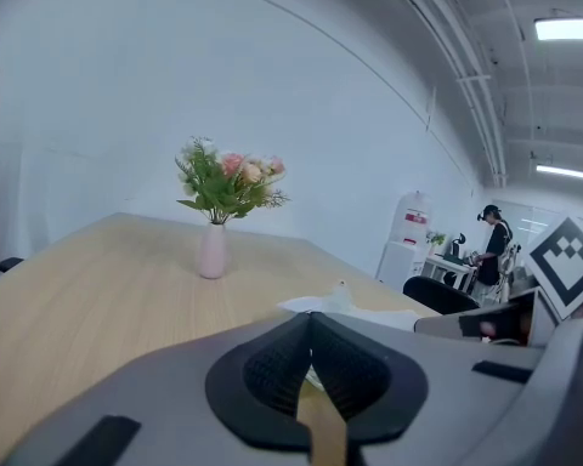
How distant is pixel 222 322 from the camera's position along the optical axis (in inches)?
10.69

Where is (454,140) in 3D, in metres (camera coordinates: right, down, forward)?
(2.170, -1.257, 1.735)

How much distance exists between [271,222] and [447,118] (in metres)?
2.520

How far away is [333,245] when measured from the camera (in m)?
1.222

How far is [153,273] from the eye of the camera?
34.1cm

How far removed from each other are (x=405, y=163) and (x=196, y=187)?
1630 millimetres

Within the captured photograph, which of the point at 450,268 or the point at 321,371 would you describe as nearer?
the point at 321,371

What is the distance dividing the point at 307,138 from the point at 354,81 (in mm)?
588

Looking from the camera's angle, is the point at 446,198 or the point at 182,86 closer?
the point at 182,86

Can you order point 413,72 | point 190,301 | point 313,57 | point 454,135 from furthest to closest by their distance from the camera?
point 454,135 > point 413,72 > point 313,57 > point 190,301

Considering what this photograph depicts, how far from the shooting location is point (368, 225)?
1325 mm

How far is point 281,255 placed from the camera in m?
0.689

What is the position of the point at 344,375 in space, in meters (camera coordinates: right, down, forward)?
(0.024, 0.070, 0.074)

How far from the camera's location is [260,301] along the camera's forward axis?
35.7cm

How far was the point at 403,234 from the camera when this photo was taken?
1.371 meters

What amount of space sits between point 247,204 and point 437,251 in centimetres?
268.7

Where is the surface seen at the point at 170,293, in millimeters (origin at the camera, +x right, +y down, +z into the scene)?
(-222, 110, 300)

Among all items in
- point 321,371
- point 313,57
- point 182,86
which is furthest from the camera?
point 313,57

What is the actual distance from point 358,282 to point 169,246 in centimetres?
60.4

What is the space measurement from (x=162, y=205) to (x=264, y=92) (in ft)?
2.427

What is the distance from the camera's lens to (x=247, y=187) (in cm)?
33.4

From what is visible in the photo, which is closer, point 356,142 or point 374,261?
point 356,142

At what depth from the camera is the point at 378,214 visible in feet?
4.422
